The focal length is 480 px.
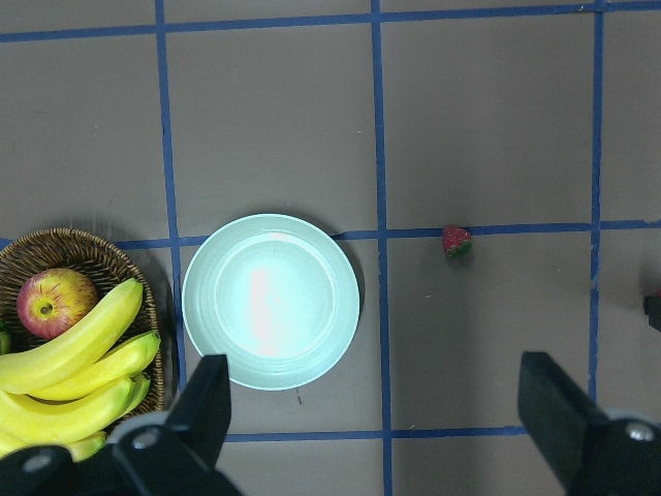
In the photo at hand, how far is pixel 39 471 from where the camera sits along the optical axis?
8.9 cm

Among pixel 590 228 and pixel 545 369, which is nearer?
pixel 545 369

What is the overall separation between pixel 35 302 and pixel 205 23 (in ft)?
1.131

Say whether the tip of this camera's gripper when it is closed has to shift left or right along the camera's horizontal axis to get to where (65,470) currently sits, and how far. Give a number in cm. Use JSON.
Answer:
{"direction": "left", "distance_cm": 6.5}

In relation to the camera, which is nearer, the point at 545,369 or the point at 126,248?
the point at 545,369

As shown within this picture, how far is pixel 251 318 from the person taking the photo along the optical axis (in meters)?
0.553

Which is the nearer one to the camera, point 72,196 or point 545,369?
point 545,369

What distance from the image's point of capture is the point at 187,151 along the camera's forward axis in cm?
54.3

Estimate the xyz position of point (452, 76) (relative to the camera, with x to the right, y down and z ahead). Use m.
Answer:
(0.125, -0.185, 0.529)

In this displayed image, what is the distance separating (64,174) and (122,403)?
266mm

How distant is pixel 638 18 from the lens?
0.519 meters

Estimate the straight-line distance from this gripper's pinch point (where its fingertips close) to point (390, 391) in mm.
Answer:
429

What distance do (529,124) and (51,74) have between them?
1.755ft

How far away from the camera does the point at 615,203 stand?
539 millimetres

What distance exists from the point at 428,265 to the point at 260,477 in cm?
32.3

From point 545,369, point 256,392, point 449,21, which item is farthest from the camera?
point 256,392

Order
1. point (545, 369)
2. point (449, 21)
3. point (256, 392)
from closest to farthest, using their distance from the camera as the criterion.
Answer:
point (545, 369), point (449, 21), point (256, 392)

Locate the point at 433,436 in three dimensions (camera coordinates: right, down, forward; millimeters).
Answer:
(111, 225, 569)

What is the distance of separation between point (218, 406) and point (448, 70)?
486mm

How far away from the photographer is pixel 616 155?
1.752ft

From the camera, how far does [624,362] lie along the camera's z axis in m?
0.556

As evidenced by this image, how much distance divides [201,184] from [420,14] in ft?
1.000

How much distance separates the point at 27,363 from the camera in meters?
0.473

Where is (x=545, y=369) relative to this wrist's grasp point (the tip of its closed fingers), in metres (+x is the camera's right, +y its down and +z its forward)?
(0.044, -0.005, -0.029)

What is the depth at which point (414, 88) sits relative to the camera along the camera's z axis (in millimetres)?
531

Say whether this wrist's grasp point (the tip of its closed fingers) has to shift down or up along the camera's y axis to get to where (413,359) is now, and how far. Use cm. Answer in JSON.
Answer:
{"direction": "down", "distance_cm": 9.2}

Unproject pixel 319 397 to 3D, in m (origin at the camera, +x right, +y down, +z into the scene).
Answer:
(-0.023, 0.178, 0.567)
